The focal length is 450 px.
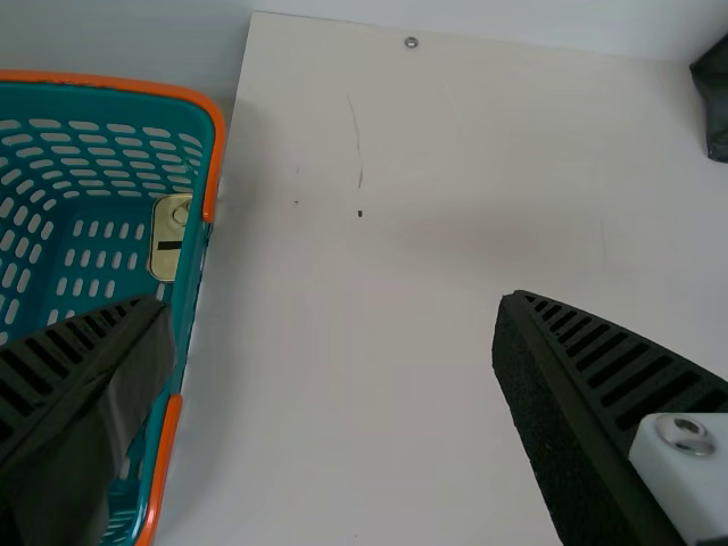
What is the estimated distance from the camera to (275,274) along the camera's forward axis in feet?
1.24

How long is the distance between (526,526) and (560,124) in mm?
371

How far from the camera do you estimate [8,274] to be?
44.4 cm

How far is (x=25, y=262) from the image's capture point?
1.520 ft

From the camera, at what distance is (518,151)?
1.436ft

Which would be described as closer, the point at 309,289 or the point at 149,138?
the point at 309,289

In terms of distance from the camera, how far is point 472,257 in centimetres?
39.8

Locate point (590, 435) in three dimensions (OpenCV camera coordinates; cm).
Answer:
(3.6, 2.7, 7.1)

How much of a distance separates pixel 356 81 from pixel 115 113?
0.23 meters

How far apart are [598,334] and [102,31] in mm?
593

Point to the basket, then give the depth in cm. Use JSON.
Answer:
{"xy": [69, 239], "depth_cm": 51.3}

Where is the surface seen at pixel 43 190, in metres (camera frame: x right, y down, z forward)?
(-0.346, -0.081, 0.475)

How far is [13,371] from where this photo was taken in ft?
0.26

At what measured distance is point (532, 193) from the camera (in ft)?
1.39

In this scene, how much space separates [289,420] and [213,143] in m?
0.22

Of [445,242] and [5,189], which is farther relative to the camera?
[5,189]

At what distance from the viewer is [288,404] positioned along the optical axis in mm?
345

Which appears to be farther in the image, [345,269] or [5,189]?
[5,189]
